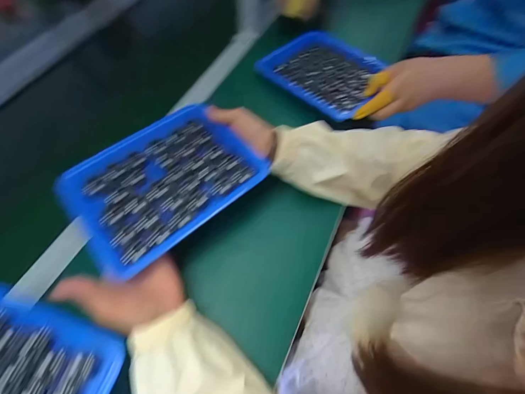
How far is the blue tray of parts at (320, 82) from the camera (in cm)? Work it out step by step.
Edge pixels: (282, 45), (370, 100)
True size ~ 19.9 cm
Size in the image = sqrt((370 - 282)**2 + (100 - 45)**2) = 104 px
Focal length ~ 270 px
Distance = focal length * true size / size in the image = 270 * 19.9 / 104 = 51.7 cm
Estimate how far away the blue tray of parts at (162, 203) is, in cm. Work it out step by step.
Edge pixels: (91, 255), (245, 143)
True size ~ 24.5 cm
Size in the image = sqrt((245 - 91)**2 + (255 - 143)**2) = 190 px
Distance = focal length * true size / size in the image = 270 * 24.5 / 190 = 34.8 cm
